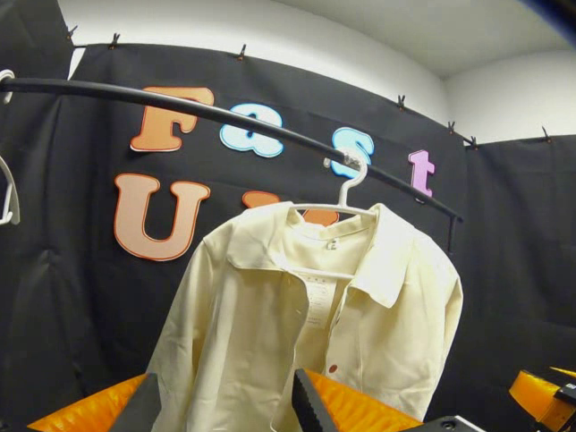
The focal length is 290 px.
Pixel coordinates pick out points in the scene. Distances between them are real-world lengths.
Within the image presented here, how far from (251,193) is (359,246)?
62.4cm

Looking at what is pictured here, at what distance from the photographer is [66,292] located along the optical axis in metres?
0.75

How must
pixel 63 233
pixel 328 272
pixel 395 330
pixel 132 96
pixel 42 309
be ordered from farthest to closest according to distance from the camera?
pixel 63 233
pixel 42 309
pixel 328 272
pixel 395 330
pixel 132 96

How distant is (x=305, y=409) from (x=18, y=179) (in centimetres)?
93.8

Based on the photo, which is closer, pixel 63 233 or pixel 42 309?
pixel 42 309

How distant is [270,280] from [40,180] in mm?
875

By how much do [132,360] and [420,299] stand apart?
3.384 ft

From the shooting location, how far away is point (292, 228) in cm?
40.8

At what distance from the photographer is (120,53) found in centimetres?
85.4

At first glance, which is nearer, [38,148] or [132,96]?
[132,96]

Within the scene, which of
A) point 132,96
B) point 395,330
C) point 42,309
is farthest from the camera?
point 42,309

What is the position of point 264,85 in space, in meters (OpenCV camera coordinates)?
(-0.064, -0.582, 1.015)

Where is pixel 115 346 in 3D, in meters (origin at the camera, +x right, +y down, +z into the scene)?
(-0.620, 0.547, 0.811)

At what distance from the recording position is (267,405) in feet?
1.14

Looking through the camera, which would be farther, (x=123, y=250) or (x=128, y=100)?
(x=123, y=250)

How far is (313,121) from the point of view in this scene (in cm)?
104.7

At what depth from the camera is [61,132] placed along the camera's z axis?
2.426 ft

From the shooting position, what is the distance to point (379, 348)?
1.028 feet

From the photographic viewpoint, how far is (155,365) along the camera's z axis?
0.37 metres

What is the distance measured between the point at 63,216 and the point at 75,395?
840 millimetres

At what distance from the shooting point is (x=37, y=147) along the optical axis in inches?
25.20

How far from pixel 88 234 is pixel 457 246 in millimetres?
1413

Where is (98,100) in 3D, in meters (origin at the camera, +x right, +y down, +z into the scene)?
(-0.658, -0.519, 0.811)
